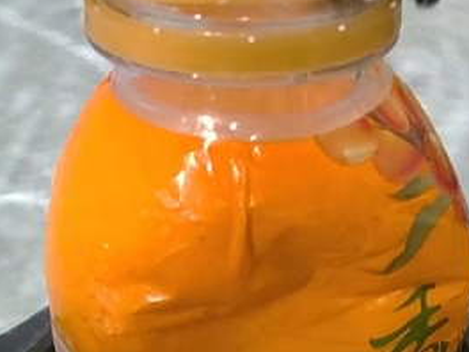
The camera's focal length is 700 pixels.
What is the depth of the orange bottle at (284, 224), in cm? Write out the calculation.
Physical size ≈ 6.0 cm
Opposite edges: (48, 248), (468, 206)
Size in the image = √((468 - 48)² + (248 - 206)²) = 422 px
Depth = focal length · physical size / size in the image = 700 · 6.0 / 422 = 10.0 cm
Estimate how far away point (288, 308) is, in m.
0.091
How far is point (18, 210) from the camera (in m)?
0.422
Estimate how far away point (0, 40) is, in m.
0.486
